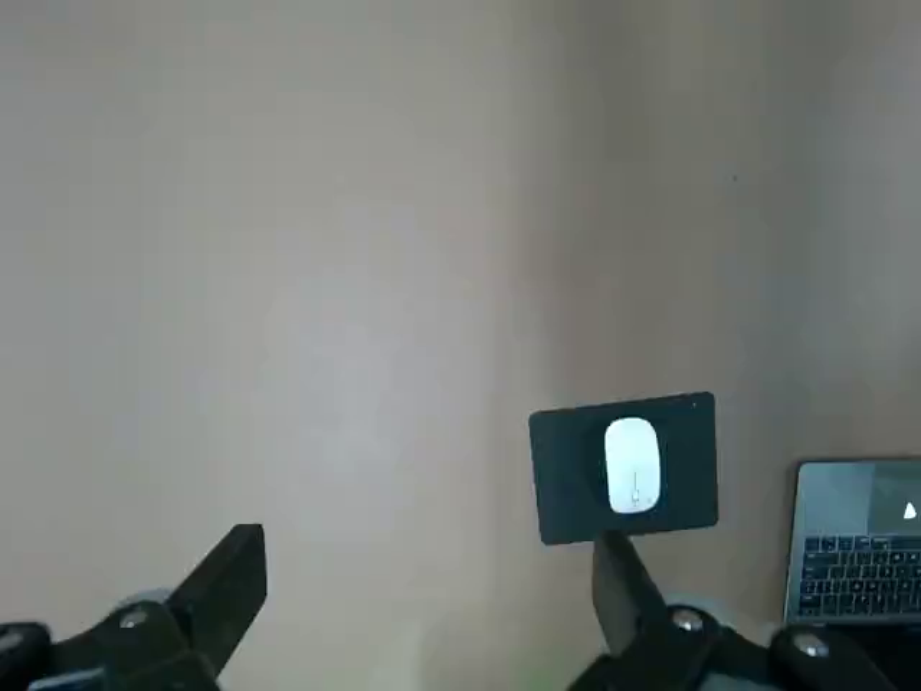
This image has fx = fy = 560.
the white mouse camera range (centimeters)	60.7
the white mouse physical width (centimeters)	5.9
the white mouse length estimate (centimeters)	11.0
